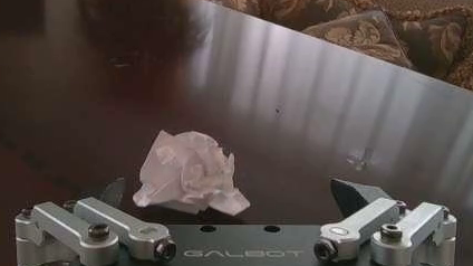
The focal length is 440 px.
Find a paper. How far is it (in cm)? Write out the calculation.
Position in the image: (189, 171)
Opposite edges: (189, 213), (199, 131)
Span in pixels = √((199 − 189)² + (213 − 131)²) = 83 px
Physical span ≈ 4.4 cm
Depth = focal length × physical span / span in pixels = 440 × 4.4 / 83 = 23.3 cm
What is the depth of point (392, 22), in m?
1.413
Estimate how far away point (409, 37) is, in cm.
138.3
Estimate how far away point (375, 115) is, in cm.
36.3
